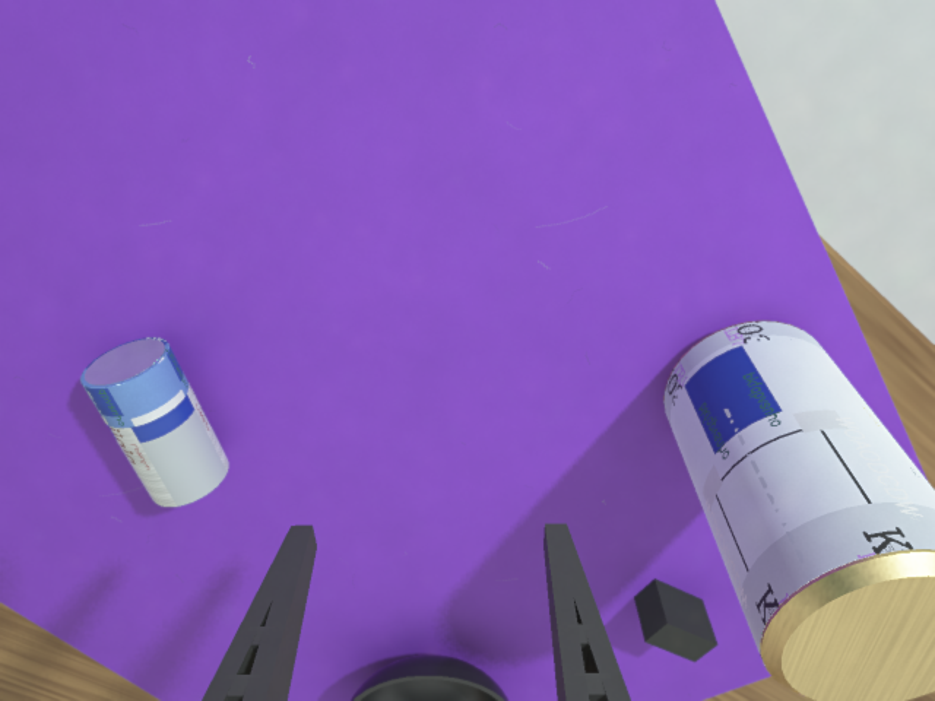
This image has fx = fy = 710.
Prompt: The battery: left or right of the hand? Use a full sentence.
Response: Horizontally, the battery is offset from the gripper to the left.

Prompt: am i left of the can
Reply YES or NO.
Response: YES

Prompt: lateral offset of the block from the end effector's fingertips. Use a full sentence.
Response: The horizontal offset in the image from the tool tip to the block is 10.7 cm right.

